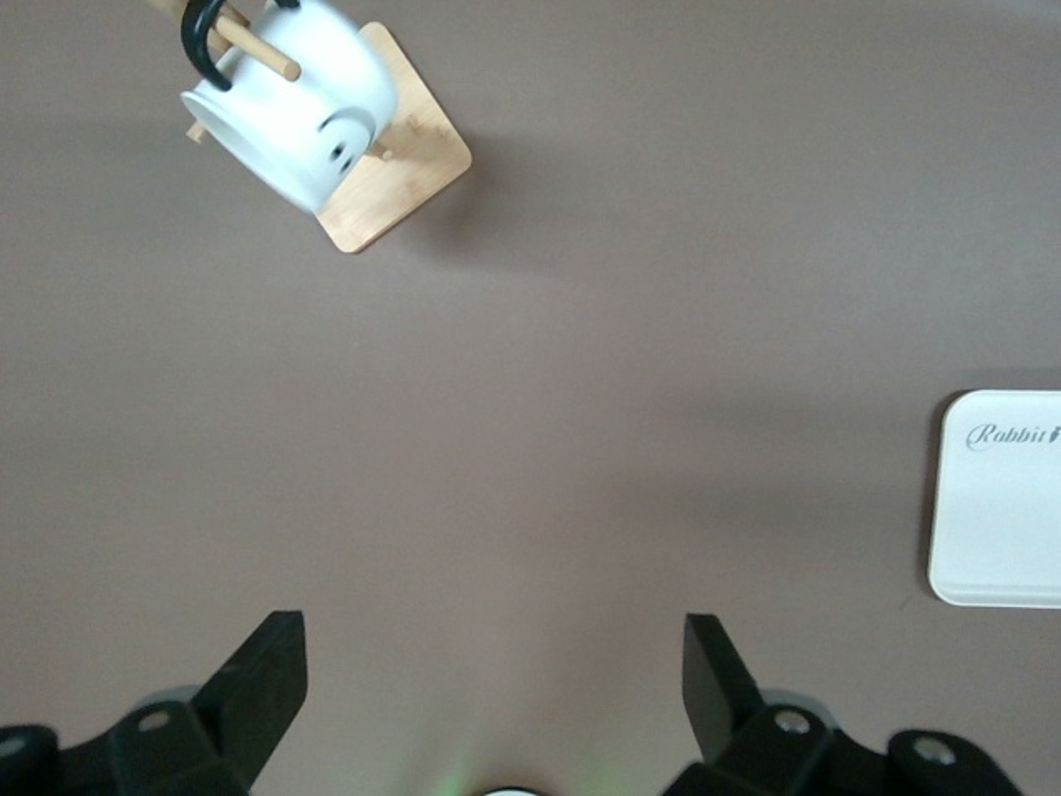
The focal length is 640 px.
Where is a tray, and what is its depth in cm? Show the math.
Location: (1002, 499)
Edges: (993, 390), (993, 607)
Apparent size = 607 - 390 = 217 px
Physical size ≈ 22.3 cm
Depth = focal length · physical size / apparent size = 640 · 22.3 / 217 = 65.8 cm
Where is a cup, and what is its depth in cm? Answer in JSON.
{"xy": [299, 100], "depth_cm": 32.9}
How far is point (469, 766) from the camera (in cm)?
71.5
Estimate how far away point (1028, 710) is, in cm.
66.6
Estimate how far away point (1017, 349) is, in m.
0.616
